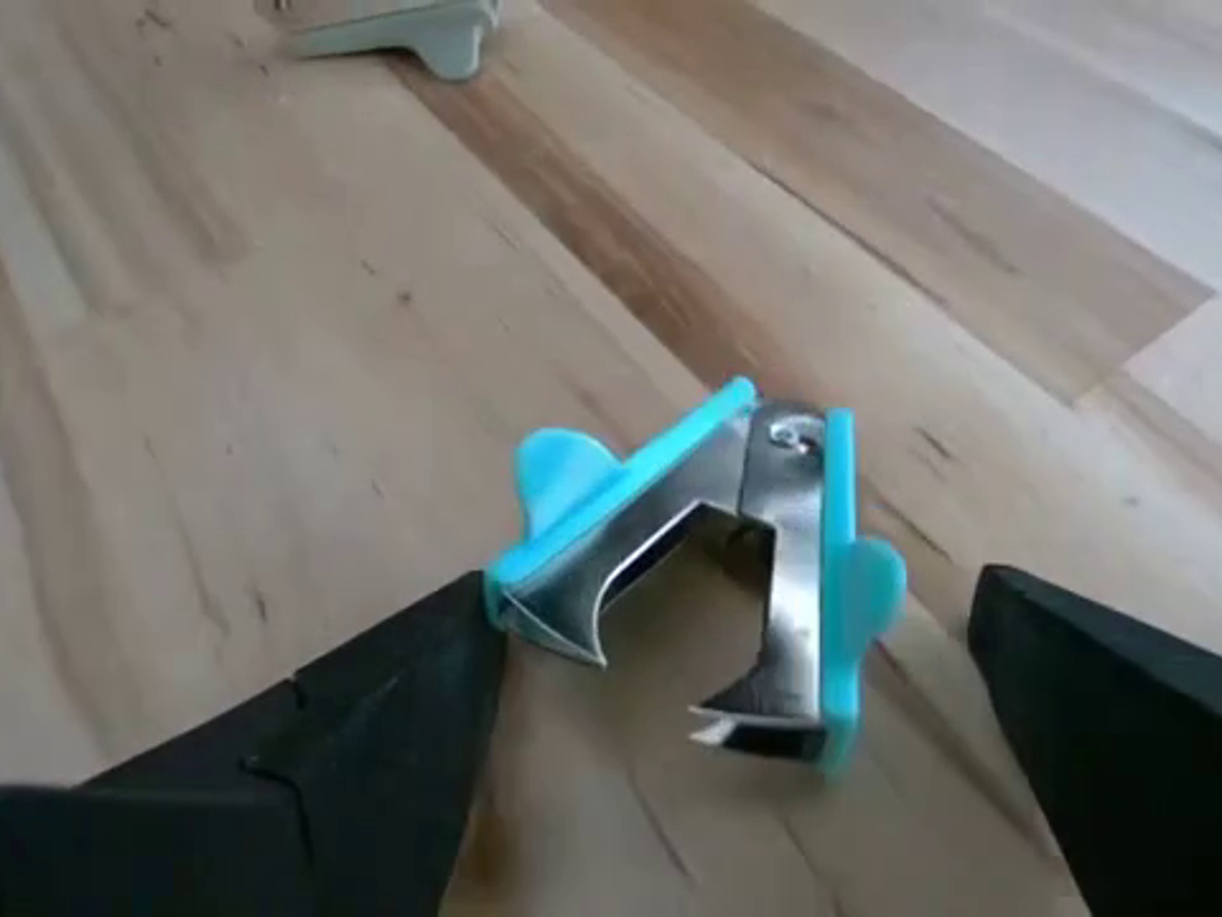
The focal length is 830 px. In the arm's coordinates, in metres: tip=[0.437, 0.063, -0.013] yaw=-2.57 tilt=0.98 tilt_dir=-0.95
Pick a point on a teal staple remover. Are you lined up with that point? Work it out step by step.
Teal staple remover: at (790, 566)
Spot straight below the gripper: (759, 599)
Error right in the picture ≈ 0.004 m
Error up in the picture ≈ -0.003 m
Picture right, in the arm's axes = (cos(yaw), sin(yaw)) = (cos(-2.57), sin(-2.57)) = (-0.841, -0.541)
Picture up, in the arm's axes = (-sin(yaw), cos(yaw)) = (0.541, -0.841)
Move = error right × picture right + error up × picture up = 0.004 × (-0.841, -0.541) + (-0.003) × (0.541, -0.841) = (-0.005, 0.000) m
Goal = tip + move = (0.437, 0.063) + (-0.005, 0.000) = (0.432, 0.063) m
Distance to move = √((-0.005)² + 0.000²) = 0.005 m
Lined up (within 0.02 m)? 0.005 < 0.02, so yes
